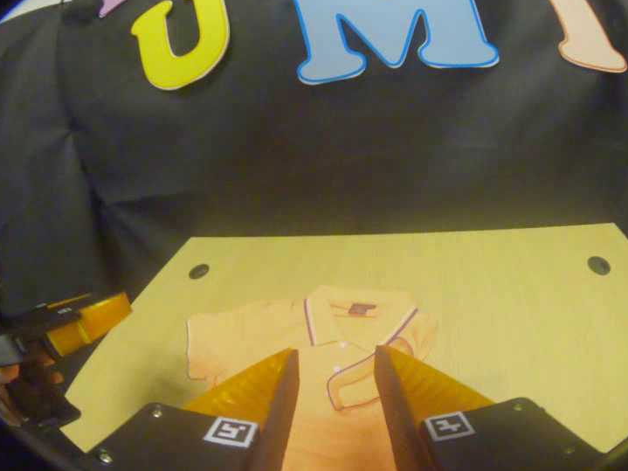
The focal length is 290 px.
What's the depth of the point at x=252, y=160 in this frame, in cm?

56.8 cm.

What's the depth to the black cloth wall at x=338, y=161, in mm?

527 mm.

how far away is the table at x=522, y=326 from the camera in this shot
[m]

0.303 m.

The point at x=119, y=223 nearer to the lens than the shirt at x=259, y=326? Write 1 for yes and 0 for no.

0

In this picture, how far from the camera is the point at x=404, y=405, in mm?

85 mm.

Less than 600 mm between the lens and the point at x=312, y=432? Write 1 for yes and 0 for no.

1

